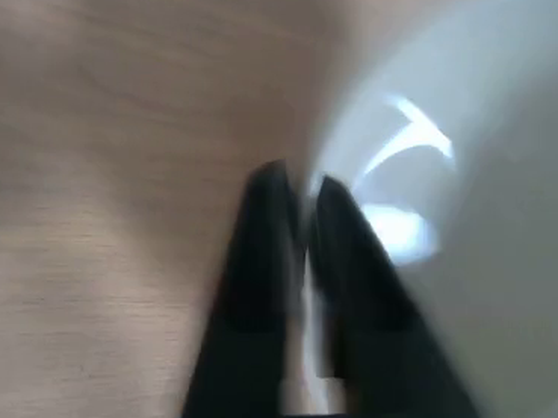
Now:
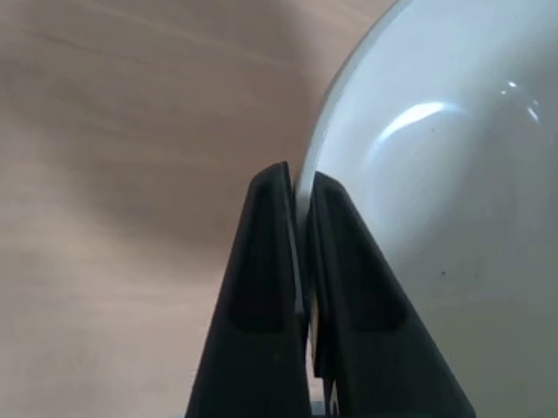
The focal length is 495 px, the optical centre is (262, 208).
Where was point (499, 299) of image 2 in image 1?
[537, 304]
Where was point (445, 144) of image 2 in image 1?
[483, 134]
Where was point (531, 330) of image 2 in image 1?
out of view
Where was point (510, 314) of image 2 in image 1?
[548, 321]
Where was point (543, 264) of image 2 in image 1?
out of view
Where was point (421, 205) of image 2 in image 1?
[454, 200]
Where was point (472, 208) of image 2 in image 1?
[510, 204]
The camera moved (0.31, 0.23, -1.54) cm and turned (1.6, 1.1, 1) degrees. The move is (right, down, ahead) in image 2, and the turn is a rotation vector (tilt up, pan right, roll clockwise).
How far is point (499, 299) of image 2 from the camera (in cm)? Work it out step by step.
Match in image 1: (537, 304)
Lens distortion: small
Corrected for the turn = (537, 304) rotated by (-1.6, -1.1, -1) degrees = (528, 313)
Parallax in x = 528 - 499 = 29 px
Pixels from centre = 528 - 262 = 266 px
Depth = (focal length * move right - pixels from centre * move ahead) / parallax = (495 * 0.31 - 266 * (-1.54)) / 29 = (153.45 - (-409.64)) / 29 = 563.09 / 29 = 19.4 cm
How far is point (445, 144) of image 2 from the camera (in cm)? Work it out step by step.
Match in image 1: (483, 134)
Lens distortion: small
Corrected for the turn = (483, 134) rotated by (-1.6, -1.1, -1) degrees = (470, 145)
Parallax in x = 470 - 445 = 25 px
Pixels from centre = 470 - 262 = 208 px
Depth = (focal length * move right - pixels from centre * move ahead) / parallax = (495 * 0.31 - 208 * (-1.54)) / 25 = (153.45 - (-320.32)) / 25 = 473.77 / 25 = 19.0 cm
